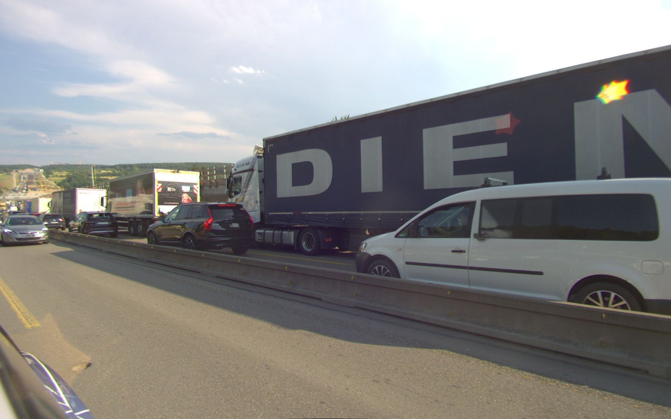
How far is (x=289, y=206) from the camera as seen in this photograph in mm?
11748

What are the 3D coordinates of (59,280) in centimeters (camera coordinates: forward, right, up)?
(781, -607, -157)

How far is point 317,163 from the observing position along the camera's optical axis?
10931 mm

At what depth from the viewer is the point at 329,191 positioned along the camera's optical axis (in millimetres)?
10545

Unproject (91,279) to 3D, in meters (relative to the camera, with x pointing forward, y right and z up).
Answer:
(7.81, -5.36, -1.56)

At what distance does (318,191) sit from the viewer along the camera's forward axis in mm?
10837

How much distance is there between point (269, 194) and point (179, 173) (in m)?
9.97

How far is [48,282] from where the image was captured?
7465 mm

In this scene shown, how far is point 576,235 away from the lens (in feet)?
13.6

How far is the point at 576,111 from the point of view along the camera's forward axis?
257 inches

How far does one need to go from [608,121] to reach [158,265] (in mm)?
10862

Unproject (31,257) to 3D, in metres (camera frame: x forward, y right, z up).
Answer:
(12.20, -10.45, -1.68)

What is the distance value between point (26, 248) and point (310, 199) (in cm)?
1413

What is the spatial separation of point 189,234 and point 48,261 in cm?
493

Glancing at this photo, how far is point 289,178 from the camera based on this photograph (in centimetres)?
1177

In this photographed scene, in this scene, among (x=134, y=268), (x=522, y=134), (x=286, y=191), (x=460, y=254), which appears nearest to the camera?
(x=460, y=254)

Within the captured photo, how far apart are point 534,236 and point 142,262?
1038 centimetres

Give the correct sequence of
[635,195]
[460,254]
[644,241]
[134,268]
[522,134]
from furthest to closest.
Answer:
[134,268]
[522,134]
[460,254]
[635,195]
[644,241]

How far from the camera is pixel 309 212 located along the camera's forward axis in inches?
436

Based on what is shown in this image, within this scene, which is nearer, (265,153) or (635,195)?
(635,195)

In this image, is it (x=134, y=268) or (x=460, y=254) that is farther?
(x=134, y=268)

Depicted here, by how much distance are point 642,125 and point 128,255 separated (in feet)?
44.2

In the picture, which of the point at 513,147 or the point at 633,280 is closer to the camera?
the point at 633,280
